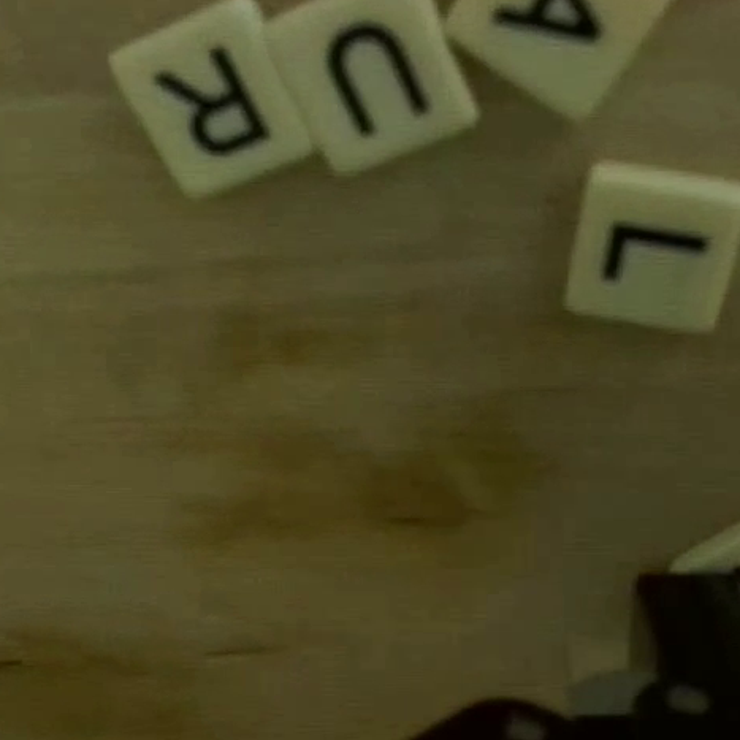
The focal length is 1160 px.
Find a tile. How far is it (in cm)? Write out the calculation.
Position in the image: (358, 45)
Opposite edges: (300, 104), (445, 39)
Apparent span = sqrt((445 - 300)**2 + (104 - 39)**2) = 159 px
Actual span ~ 1.8 cm
Depth = focal length * actual span / apparent span = 1160 * 1.8 / 159 = 13.1 cm
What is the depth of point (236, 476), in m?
0.17
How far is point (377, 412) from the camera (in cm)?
16.4
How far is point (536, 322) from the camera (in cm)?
15.1
